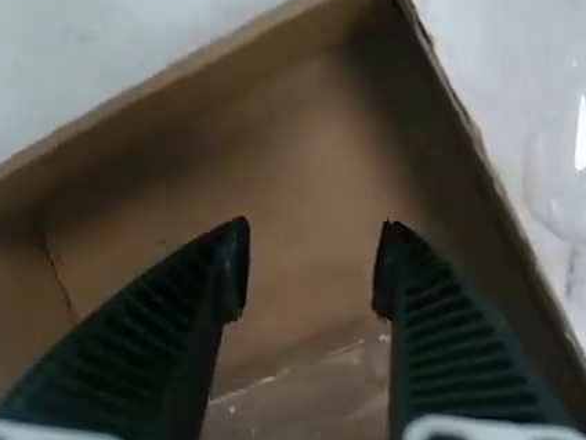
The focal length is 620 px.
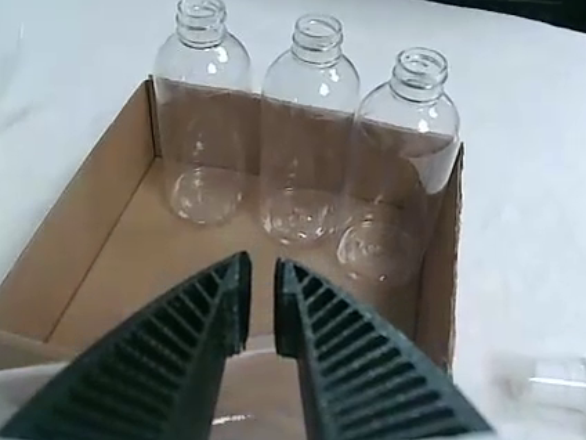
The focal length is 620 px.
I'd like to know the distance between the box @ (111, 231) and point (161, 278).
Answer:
3.8cm
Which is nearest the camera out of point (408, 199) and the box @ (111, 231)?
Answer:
point (408, 199)
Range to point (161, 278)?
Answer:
29.2cm
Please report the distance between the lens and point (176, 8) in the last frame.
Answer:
44.6cm
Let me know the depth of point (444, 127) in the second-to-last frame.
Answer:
18.5cm
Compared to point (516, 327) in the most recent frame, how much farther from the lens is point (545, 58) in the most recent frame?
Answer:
14.0cm
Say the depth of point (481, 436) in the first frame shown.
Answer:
8.0cm
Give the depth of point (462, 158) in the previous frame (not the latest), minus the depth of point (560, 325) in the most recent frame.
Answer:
-10.3cm
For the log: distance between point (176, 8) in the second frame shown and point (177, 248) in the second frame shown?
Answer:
22.2cm
